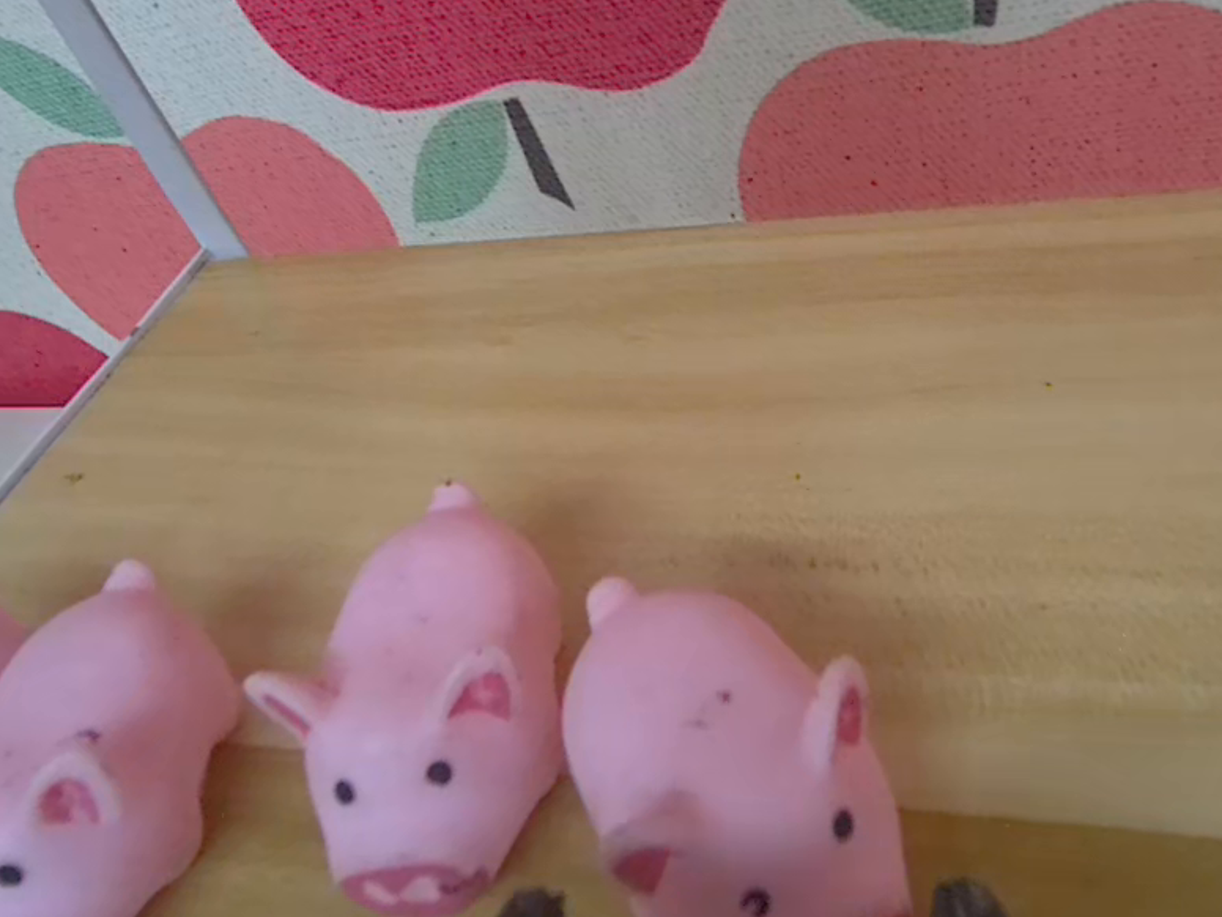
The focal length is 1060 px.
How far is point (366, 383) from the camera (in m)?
0.217
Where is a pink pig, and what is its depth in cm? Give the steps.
Location: (722, 752)
Edges: (600, 833), (880, 764)
Size in the image = √((880 − 600)² + (833 − 764)²) = 288 px
Actual size ≈ 3.0 cm
Distance from the camera = focal length × actual size / size in the image = 1060 × 3.0 / 288 = 11.0 cm
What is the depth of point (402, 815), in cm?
12.2
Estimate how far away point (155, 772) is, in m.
0.138
